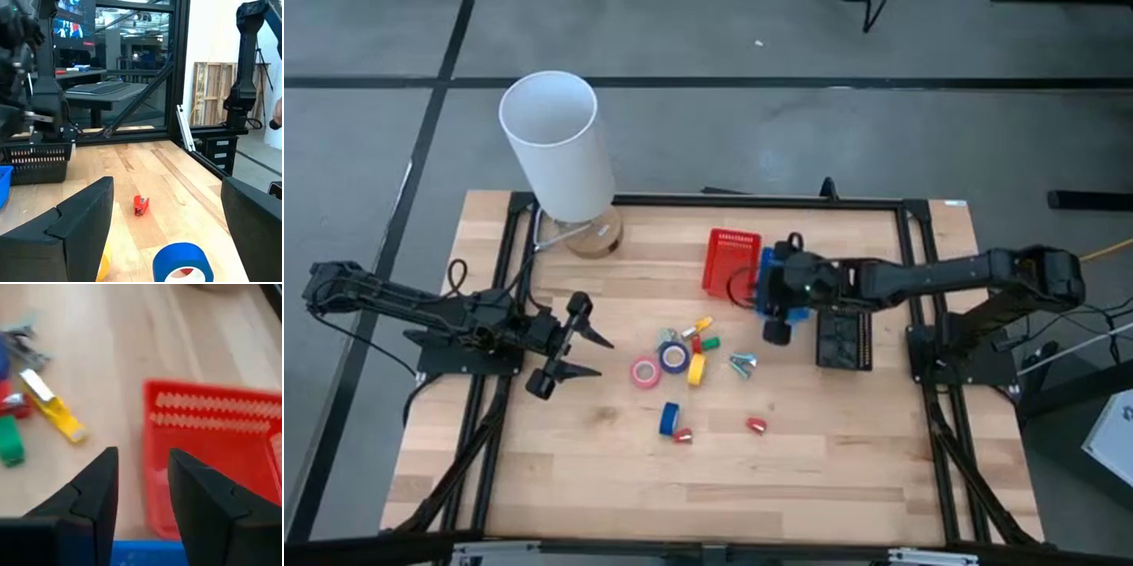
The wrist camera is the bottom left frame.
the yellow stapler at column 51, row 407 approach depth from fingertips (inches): 5.3
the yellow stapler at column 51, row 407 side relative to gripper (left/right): left
